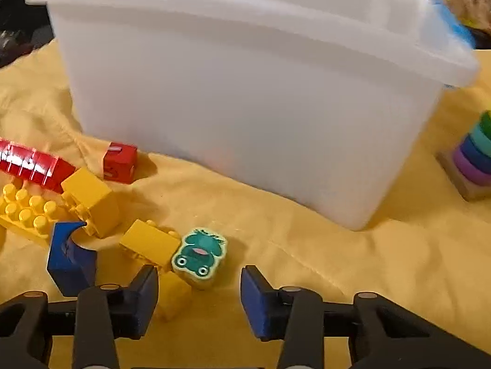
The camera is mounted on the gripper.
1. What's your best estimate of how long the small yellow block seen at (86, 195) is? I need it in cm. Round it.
4 cm.
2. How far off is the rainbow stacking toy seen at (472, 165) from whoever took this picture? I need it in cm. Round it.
23 cm.
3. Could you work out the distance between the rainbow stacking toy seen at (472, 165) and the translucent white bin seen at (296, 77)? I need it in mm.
209 mm.
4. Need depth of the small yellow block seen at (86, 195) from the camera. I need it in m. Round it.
0.19 m.
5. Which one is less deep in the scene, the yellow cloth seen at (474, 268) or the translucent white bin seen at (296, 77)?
The translucent white bin.
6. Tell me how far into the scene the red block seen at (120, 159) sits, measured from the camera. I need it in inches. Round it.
9 in.
